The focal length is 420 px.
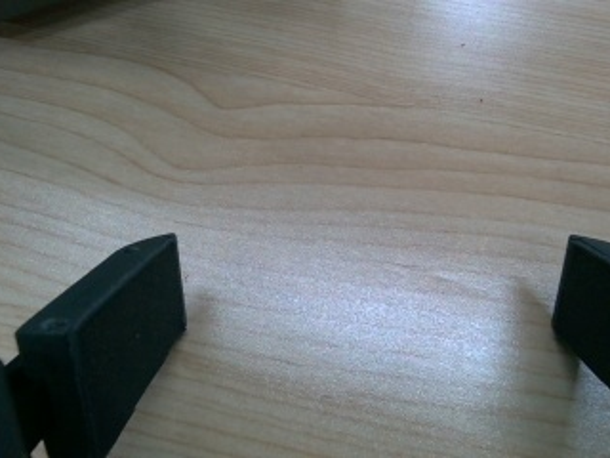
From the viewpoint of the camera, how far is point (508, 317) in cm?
12.4

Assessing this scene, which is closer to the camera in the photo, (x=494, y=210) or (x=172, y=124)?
(x=494, y=210)

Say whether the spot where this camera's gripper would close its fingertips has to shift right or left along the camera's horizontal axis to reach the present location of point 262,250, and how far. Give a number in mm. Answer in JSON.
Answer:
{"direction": "left", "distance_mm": 30}

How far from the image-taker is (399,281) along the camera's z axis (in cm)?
13.2

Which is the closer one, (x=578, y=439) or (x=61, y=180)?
(x=578, y=439)

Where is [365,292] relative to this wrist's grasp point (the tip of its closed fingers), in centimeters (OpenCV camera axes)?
(0.3, 1.4, 1.9)

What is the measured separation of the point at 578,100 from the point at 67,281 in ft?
0.66

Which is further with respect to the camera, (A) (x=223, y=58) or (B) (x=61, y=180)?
(A) (x=223, y=58)

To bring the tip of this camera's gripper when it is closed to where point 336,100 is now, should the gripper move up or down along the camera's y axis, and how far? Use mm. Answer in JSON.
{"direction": "up", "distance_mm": 59}

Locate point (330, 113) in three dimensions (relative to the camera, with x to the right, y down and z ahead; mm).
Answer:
(10, -46, 163)

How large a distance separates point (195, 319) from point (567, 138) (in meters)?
0.15

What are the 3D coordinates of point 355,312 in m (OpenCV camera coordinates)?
(0.016, 0.026, 0.129)

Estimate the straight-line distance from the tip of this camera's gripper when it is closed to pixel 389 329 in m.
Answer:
0.03

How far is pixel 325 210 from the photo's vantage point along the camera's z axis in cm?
14.5

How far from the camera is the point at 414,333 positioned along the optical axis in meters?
0.12

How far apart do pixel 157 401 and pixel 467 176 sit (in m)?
0.13

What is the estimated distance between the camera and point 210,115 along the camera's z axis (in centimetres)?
16.6

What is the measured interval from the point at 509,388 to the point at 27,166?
7.14 inches

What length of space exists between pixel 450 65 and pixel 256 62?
0.08 meters

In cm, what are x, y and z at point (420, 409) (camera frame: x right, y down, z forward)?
(3.3, 5.1, 11.5)

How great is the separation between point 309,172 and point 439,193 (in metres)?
0.05

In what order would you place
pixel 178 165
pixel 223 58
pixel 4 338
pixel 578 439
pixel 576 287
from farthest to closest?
pixel 223 58
pixel 178 165
pixel 4 338
pixel 578 439
pixel 576 287

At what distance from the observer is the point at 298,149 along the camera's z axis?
15.7 cm

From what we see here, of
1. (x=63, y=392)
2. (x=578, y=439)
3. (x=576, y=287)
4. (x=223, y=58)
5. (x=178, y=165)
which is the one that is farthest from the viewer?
(x=223, y=58)

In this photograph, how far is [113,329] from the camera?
73 millimetres

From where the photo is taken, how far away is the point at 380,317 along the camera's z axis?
0.13 meters

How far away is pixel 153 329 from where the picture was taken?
8.5 centimetres
